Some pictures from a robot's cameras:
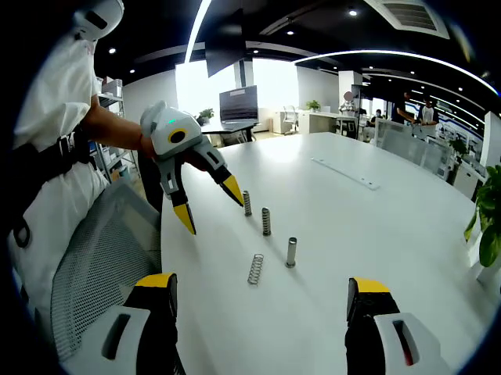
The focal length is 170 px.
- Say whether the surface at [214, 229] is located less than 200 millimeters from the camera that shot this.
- no
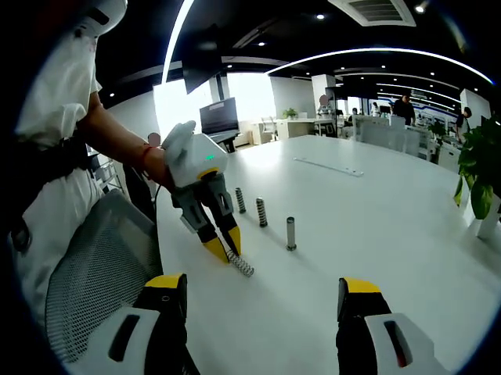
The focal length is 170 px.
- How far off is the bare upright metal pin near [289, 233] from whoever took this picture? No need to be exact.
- 245 millimeters
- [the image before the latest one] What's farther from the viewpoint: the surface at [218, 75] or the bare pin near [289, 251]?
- the surface at [218, 75]
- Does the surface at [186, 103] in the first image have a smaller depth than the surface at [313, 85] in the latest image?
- yes
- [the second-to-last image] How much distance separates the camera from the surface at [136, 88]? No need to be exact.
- 2613 millimeters
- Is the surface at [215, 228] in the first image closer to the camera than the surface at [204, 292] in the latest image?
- no
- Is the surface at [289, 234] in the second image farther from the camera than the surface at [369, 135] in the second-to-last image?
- no
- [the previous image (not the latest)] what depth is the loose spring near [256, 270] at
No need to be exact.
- 250 millimeters
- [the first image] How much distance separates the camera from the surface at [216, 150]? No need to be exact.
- 259 millimeters
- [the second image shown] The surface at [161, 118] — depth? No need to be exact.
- 3322 millimeters
